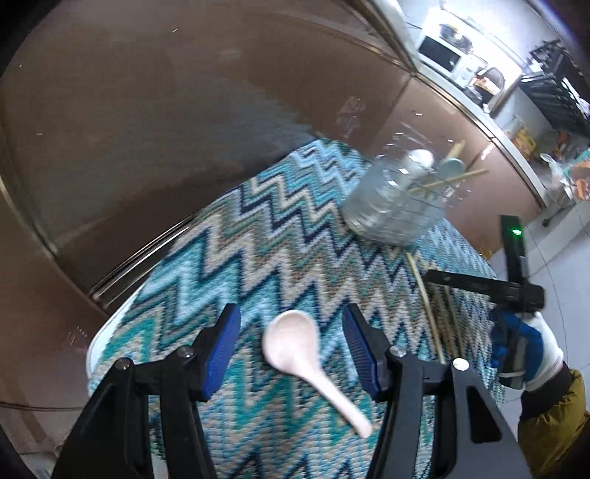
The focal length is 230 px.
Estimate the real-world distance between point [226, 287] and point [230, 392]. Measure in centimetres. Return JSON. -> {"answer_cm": 9}
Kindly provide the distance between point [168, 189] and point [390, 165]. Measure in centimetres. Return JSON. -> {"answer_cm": 24}
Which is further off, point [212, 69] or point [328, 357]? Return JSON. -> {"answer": "point [328, 357]"}
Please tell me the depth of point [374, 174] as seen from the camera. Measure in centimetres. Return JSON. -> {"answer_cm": 24}
